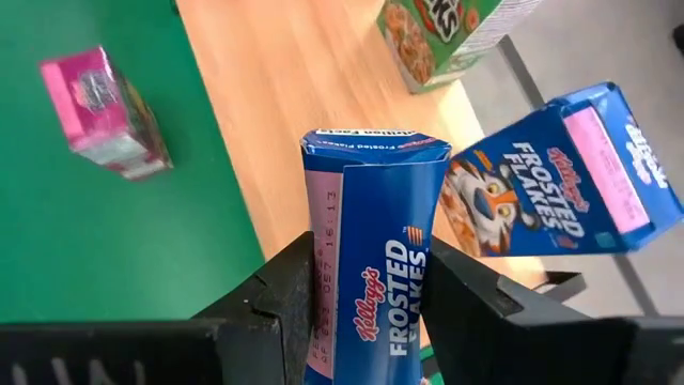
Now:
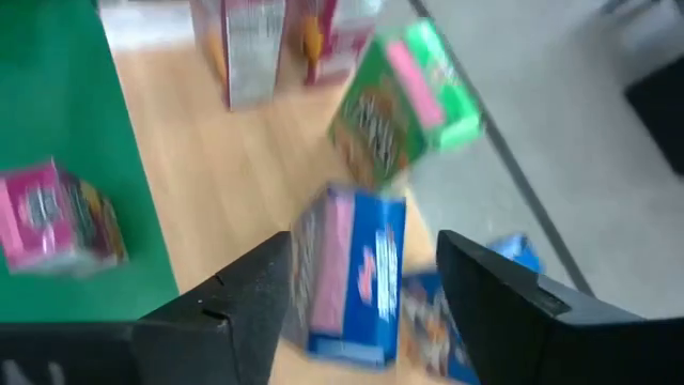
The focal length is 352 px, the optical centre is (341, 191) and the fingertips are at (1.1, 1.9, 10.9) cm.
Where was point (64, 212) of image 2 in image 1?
[117, 97]
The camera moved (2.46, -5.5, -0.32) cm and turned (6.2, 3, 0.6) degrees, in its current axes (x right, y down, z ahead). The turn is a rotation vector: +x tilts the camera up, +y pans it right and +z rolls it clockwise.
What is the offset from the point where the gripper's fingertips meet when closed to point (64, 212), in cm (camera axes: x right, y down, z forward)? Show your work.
Same point in image 1: (117, 97)
Lens distortion: small
With the camera's turn undone = (117, 97) rotated by (-6.2, -3, -0.6) degrees = (95, 137)
Shift in y = 137 - 212 = -75 px
Pixels from centre = 137 - 191 = -54 px
Depth = (focal length × move down - pixels from centre × move ahead) / shift = (352 × (-5.5) - (-54) × (-0.32)) / (-75) = (-1936 - 17.28) / (-75) = -1953.28 / (-75) = 26.0 cm
Right of the camera ≈ -20.7 cm
Down from the camera ≈ 1.6 cm
From the fingertips = (right, down, depth) - fingertips = (-20.7, 1.6, 26.0) - (1.1, 1.9, 10.9) = (-21.8, -0.3, 15.1) cm
If I closed now, would that point be between the fingertips? no
